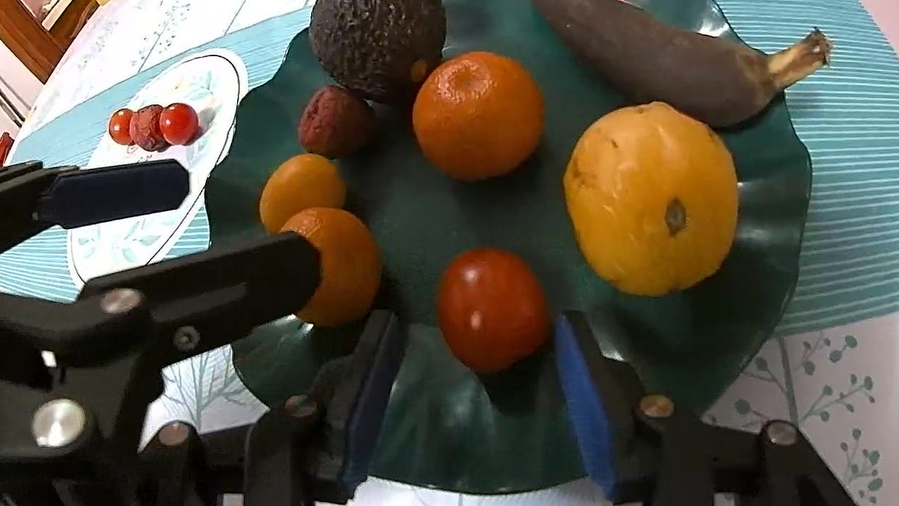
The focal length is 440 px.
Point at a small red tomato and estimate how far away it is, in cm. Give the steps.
Location: (493, 308)
Endpoints: (462, 253), (517, 362)
Size in the image = sqrt((517 - 462)**2 + (362 - 253)**2) = 122 px
True size ~ 3.5 cm
Depth = focal length * true size / size in the image = 440 * 3.5 / 122 = 12.6 cm
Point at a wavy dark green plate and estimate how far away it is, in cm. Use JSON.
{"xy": [771, 215], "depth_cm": 12.0}
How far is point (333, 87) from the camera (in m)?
0.173
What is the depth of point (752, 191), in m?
0.130
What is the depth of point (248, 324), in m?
0.072
